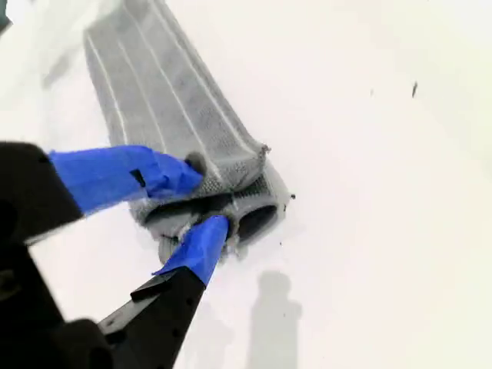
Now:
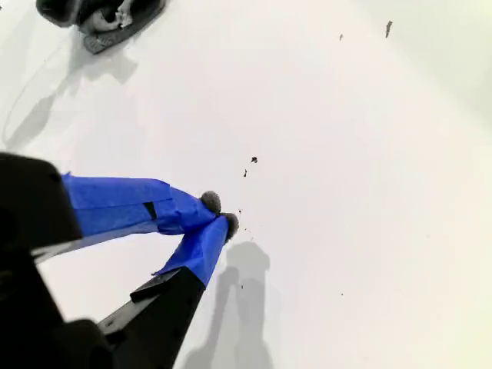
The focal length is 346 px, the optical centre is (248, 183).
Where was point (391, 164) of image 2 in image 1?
[417, 223]
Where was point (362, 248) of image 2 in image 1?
[391, 290]
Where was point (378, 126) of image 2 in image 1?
[407, 189]
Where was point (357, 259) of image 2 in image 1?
[386, 299]
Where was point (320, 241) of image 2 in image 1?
[355, 281]
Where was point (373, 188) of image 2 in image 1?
[402, 241]
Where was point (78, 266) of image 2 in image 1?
[134, 282]
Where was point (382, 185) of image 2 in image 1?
[409, 239]
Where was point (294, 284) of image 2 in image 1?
[331, 315]
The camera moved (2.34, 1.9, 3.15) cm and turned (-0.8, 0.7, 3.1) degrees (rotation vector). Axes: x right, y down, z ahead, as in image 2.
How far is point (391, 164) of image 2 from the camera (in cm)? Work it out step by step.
Match in image 1: (417, 223)
Lens distortion: small
With the camera's turn undone = (417, 223) rotated by (0.8, -0.7, -3.1) degrees = (413, 209)
Parallax in y = 209 - 164 = 45 px
Pixels from centre = 209 - 183 = 26 px
Depth = (focal length · move down - pixels from centre · move ahead) / parallax = (346 · 1.9 - 26 · 3.15) / 45 = (657.4 - 81.9) / 45 = 575.5 / 45 = 12.8 cm
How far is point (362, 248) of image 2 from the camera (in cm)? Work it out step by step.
Match in image 1: (391, 290)
Lens distortion: small
With the camera's turn undone = (391, 290) rotated by (0.8, -0.7, -3.1) degrees = (391, 277)
Parallax in x = 391 - 362 = 29 px
Pixels from centre = 391 - 248 = 143 px
Depth = (focal length · move right - pixels from centre · move ahead) / parallax = (346 · 2.34 - 143 · 3.15) / 29 = (809.64 - 450.45) / 29 = 359.19 / 29 = 12.4 cm
